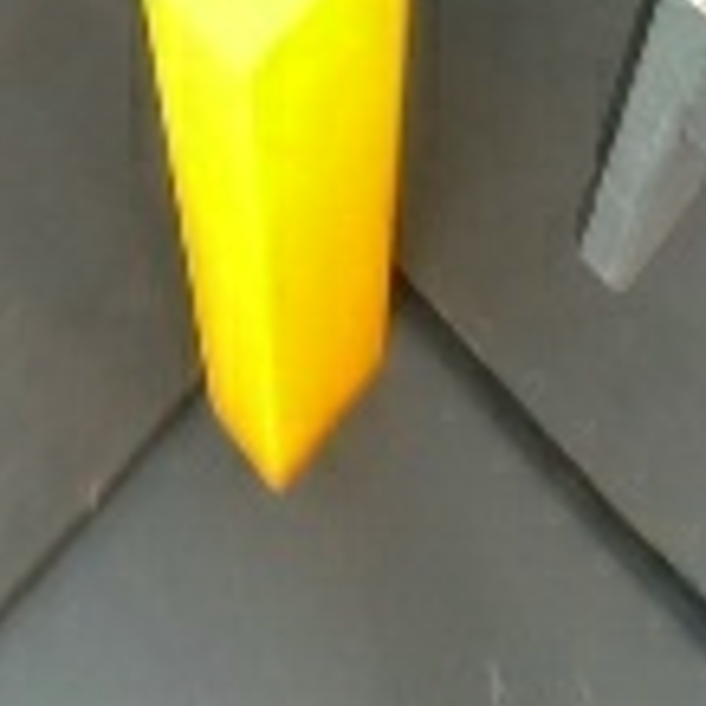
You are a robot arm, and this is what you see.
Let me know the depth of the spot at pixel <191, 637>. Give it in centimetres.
30.1 centimetres
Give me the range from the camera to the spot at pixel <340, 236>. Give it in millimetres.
256 millimetres
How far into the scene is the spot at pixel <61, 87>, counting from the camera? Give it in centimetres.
28.2 centimetres
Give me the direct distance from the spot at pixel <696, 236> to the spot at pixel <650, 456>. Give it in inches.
1.9 inches
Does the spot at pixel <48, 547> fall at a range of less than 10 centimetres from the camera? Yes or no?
no
